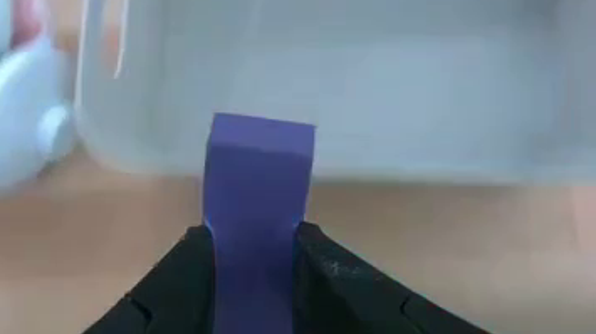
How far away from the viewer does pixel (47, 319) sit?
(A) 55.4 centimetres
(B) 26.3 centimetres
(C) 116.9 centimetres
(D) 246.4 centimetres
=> B
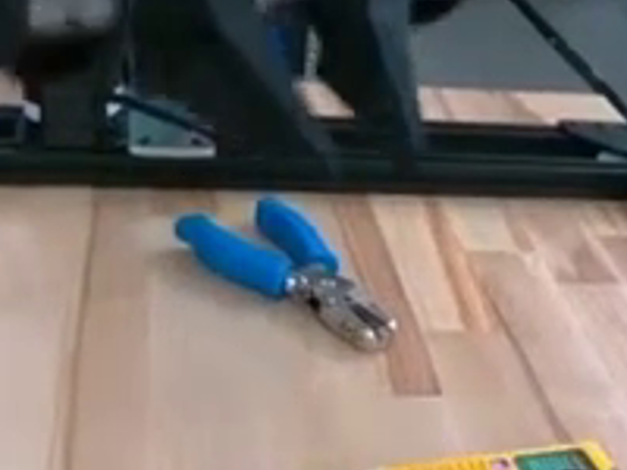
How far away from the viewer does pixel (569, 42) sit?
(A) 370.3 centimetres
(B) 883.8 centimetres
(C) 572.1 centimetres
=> A
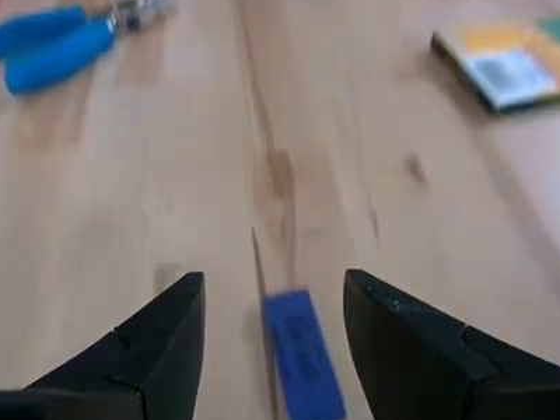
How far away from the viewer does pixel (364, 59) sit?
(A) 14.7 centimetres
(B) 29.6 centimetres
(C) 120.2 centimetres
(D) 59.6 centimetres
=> B
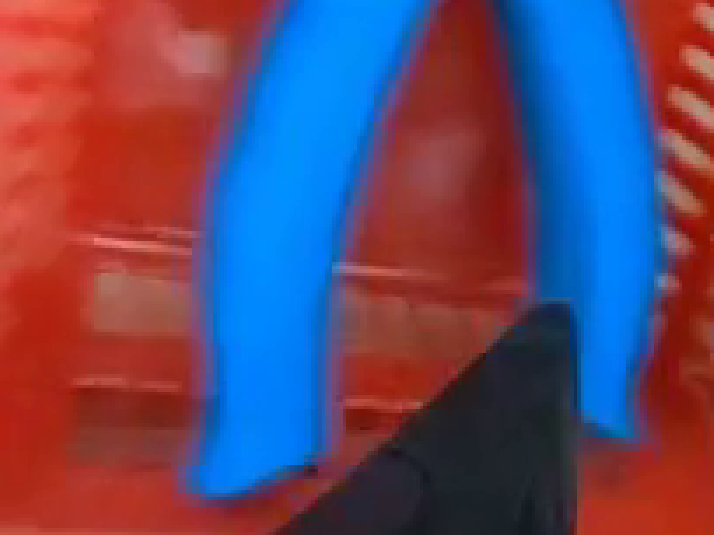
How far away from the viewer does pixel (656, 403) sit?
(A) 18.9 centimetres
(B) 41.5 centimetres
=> A
